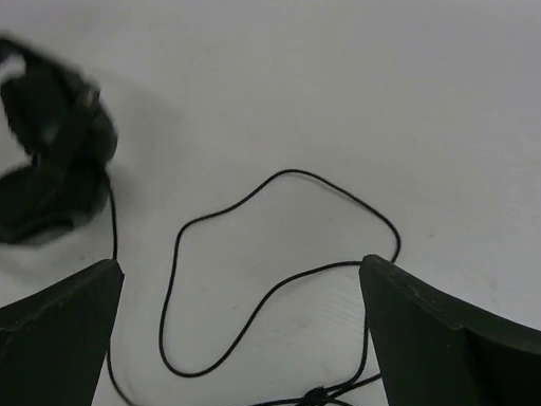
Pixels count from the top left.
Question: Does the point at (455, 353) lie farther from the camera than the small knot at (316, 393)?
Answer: No.

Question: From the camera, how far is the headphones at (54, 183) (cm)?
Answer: 26.4 centimeters.

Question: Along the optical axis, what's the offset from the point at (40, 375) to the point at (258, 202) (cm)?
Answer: 30.4 centimeters.

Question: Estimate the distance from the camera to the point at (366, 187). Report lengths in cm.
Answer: 38.8 centimeters.

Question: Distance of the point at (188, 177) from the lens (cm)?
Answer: 41.4 centimeters.

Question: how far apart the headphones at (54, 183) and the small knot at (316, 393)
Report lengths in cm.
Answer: 24.6 centimeters.

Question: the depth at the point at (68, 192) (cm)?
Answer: 28.0 centimeters.

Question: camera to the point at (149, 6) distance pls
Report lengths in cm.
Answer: 51.5 centimeters.

